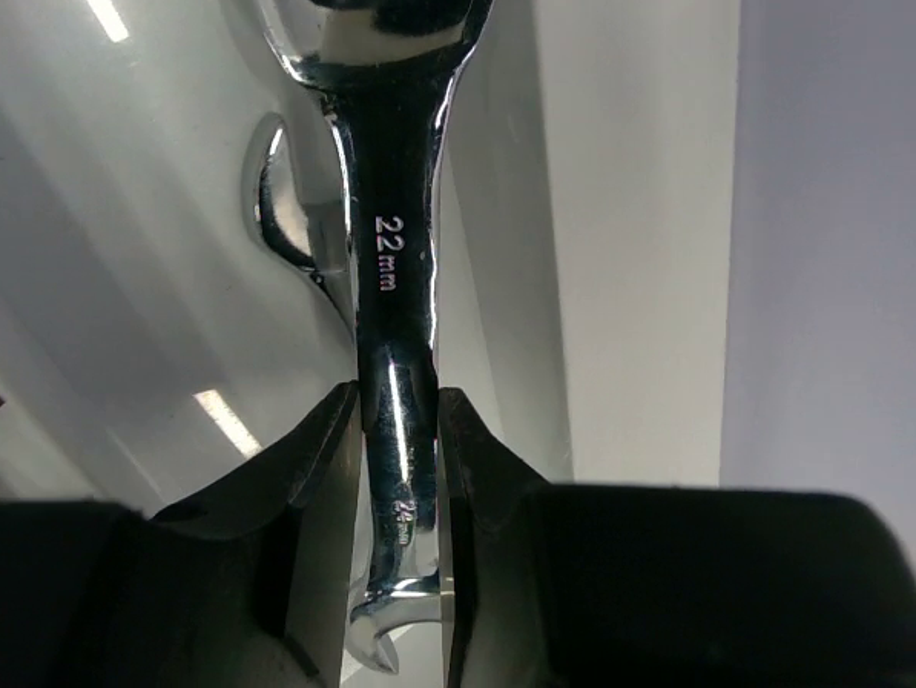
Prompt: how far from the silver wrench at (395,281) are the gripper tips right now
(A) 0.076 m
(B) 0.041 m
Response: (B) 0.041 m

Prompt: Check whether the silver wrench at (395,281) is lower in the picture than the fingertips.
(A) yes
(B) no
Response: (B) no

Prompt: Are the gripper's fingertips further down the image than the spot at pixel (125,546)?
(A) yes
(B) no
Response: (B) no

